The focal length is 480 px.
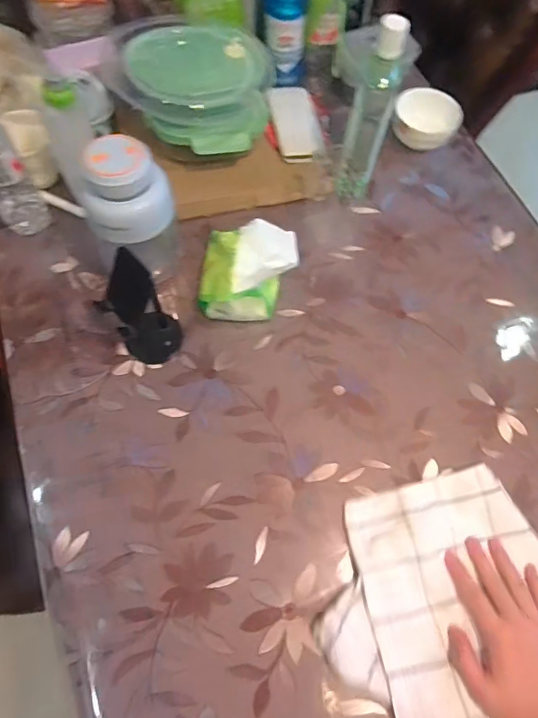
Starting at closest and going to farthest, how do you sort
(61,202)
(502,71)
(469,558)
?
(469,558)
(61,202)
(502,71)

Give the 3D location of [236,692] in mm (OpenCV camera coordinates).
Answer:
(-34, 353, 515)

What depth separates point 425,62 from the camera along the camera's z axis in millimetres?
1048

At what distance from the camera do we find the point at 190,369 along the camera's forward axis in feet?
2.175

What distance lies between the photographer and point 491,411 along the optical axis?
0.643 metres

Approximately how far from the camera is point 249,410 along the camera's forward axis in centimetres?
64.1

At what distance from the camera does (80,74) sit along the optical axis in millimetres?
721

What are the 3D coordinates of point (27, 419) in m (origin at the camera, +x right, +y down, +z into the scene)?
(-0.310, 0.078, 0.620)

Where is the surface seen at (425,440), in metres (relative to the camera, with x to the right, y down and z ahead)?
(0.206, 0.107, 0.627)

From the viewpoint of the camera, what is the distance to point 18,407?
626mm

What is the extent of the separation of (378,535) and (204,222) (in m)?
0.541

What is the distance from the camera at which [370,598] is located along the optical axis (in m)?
0.537

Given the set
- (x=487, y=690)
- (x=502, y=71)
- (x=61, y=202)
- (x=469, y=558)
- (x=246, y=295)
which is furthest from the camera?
(x=502, y=71)

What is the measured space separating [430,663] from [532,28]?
40.11 inches

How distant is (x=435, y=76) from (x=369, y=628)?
1.081m

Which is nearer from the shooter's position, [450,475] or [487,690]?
[487,690]

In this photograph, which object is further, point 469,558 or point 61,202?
point 61,202

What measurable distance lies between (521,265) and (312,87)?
0.513 m

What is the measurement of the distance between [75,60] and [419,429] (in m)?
0.734

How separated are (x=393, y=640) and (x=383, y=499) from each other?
147mm

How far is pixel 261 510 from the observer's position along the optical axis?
1.939ft

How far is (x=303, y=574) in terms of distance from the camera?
565 mm
